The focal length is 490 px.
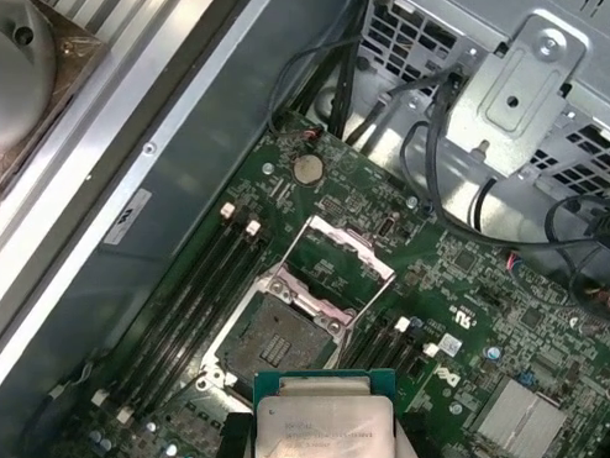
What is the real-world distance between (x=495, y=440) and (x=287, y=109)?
0.260 m

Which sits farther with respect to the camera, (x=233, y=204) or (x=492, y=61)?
(x=233, y=204)

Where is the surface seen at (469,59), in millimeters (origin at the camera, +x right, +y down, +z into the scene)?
(93, -96, 281)

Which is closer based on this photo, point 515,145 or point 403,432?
point 403,432

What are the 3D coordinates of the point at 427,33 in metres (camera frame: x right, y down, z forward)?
(0.071, -0.112, 0.286)

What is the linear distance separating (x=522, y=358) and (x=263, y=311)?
0.578 ft

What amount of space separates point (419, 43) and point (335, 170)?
0.313 feet

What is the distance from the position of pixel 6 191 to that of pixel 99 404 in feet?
0.583

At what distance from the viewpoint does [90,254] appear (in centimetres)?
18.7

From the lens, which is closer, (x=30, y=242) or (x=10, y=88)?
(x=10, y=88)

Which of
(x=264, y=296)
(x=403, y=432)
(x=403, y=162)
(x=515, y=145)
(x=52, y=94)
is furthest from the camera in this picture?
(x=52, y=94)

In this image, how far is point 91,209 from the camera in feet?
0.612

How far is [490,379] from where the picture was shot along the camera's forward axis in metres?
0.325

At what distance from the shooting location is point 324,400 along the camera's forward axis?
0.154 metres

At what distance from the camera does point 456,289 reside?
13.03 inches

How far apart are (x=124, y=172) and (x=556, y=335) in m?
0.291

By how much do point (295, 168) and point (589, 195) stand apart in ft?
0.645

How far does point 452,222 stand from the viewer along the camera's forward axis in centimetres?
32.1

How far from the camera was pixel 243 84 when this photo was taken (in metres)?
0.249

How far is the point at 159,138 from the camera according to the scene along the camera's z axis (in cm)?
19.0

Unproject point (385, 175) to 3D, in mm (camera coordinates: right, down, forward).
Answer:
(55, -36, 339)

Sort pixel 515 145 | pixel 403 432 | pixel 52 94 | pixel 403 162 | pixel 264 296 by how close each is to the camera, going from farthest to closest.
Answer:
1. pixel 52 94
2. pixel 264 296
3. pixel 403 162
4. pixel 515 145
5. pixel 403 432

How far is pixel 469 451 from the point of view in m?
0.319
